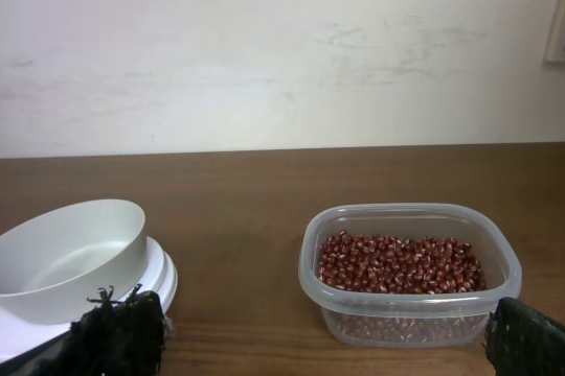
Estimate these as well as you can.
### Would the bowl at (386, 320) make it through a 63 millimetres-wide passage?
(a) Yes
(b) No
(b)

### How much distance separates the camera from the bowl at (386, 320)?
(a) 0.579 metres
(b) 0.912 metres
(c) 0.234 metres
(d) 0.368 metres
(c)

